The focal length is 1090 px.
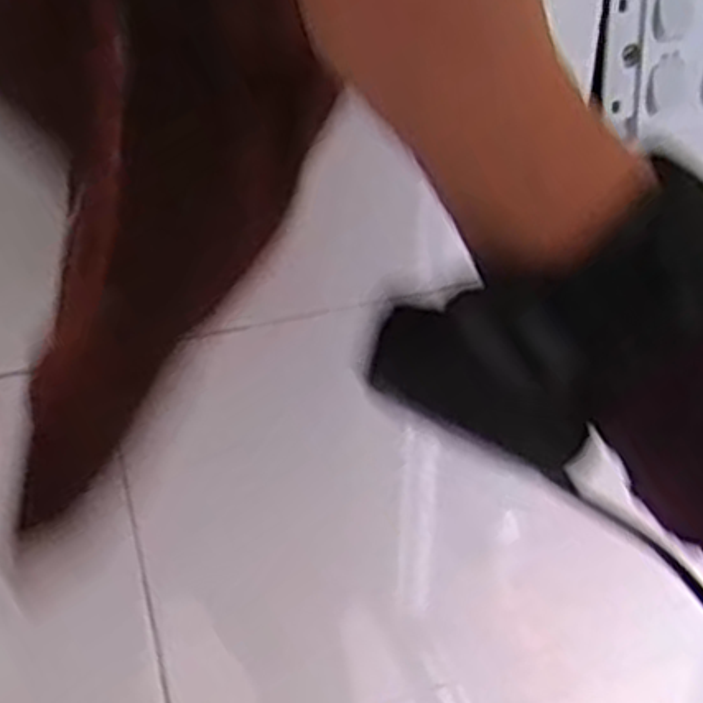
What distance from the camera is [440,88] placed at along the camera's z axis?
245 millimetres

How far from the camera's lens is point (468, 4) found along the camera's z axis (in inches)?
9.28

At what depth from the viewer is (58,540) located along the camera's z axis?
34.5cm

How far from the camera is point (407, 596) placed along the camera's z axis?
5.810 feet

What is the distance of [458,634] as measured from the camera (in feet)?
5.78

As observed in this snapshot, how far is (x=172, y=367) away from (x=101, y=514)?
0.05 meters

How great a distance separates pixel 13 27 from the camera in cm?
24.3

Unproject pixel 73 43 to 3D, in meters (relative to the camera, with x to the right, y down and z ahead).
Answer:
(-0.059, -0.065, 0.249)

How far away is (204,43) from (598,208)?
0.10 meters

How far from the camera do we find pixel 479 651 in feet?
5.75

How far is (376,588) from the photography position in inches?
68.92

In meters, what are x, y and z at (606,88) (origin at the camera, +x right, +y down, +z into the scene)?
(0.107, -0.109, 0.461)

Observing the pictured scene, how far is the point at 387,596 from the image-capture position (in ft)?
5.77

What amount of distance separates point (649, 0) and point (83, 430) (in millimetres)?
277

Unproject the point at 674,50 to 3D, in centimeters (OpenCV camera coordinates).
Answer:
(13.2, -12.2, 44.9)
